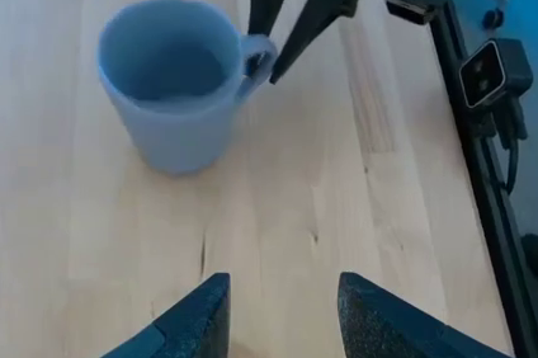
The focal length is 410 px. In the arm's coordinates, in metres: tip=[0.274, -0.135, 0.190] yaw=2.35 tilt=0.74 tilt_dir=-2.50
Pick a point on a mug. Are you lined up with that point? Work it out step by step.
Mug: at (174, 52)
Spot straight below the gripper: (226, 345)
Error right in the image ≈ -0.045 m
Error up in the image ≈ 0.193 m
Image right, in the arm's axes = (cos(yaw), sin(yaw)) = (cos(2.35), sin(2.35)) = (-0.703, 0.711)
Image up, in the arm's axes = (-sin(yaw), cos(yaw)) = (-0.711, -0.703)
Move = error right × image right + error up × image up = -0.045 × (-0.703, 0.711) + 0.193 × (-0.711, -0.703) = (-0.106, -0.168) m
Goal = tip + move = (0.274, -0.135) + (-0.106, -0.168) = (0.168, -0.303) m
Length of the move = √((-0.106)² + (-0.168)²) = 0.199 m
Lined up (within 0.02 m)? 0.199 ≥ 0.02, so no
